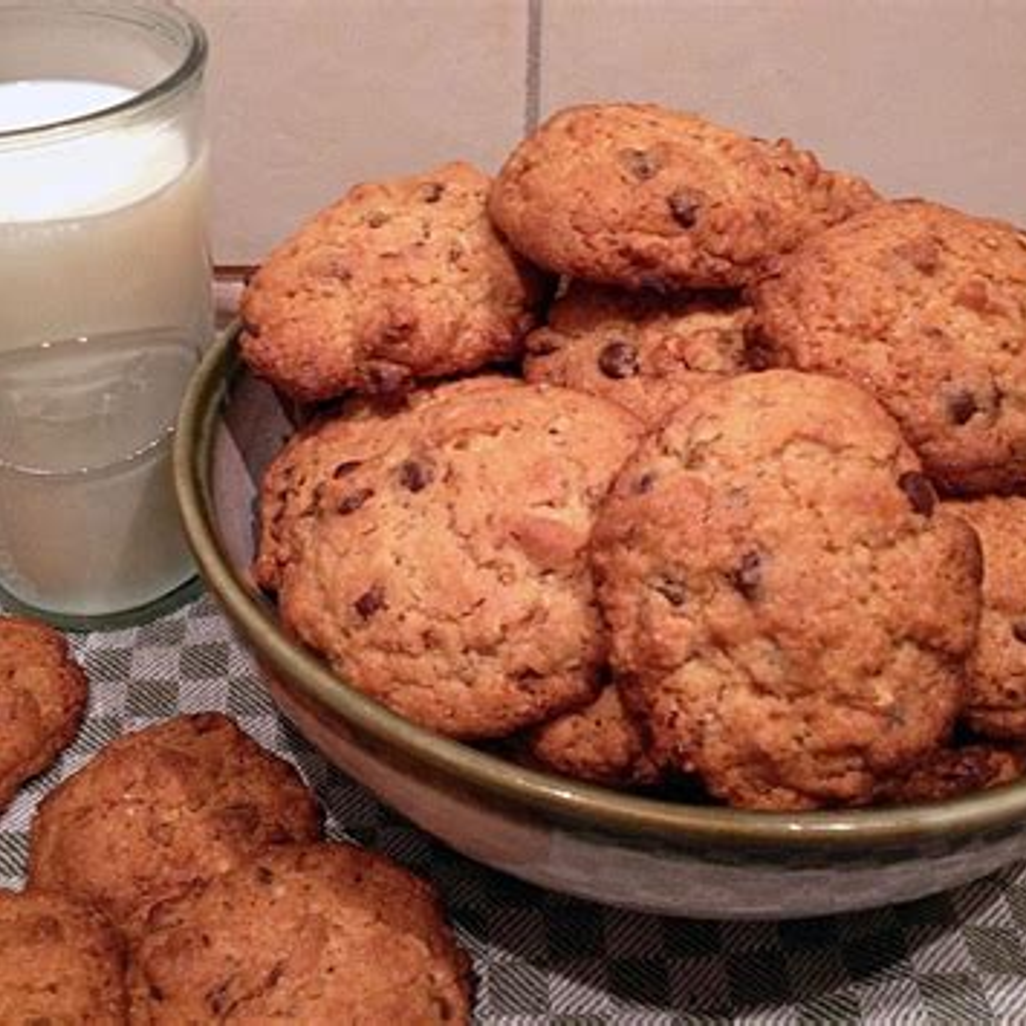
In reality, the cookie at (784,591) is 7.2 cm wide.
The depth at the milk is 44.5 cm.
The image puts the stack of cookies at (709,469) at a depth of 35.5 cm.
